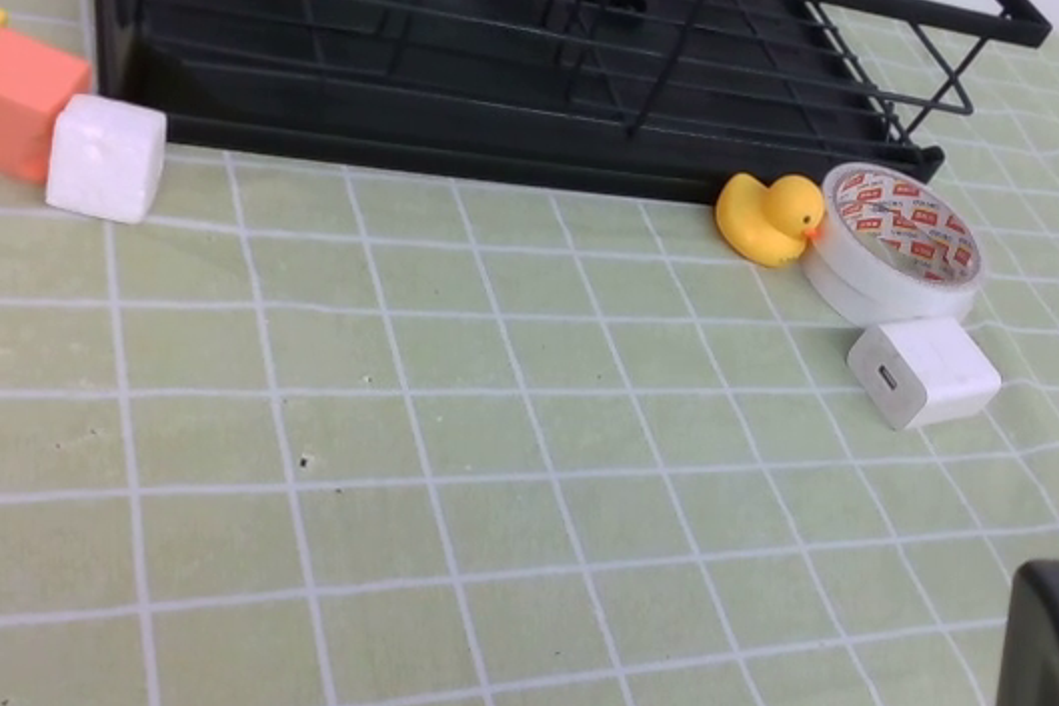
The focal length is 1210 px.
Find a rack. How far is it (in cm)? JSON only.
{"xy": [661, 57], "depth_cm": 58.6}
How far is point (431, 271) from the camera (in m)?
0.501
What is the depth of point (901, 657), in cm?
45.8
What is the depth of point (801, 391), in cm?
54.4
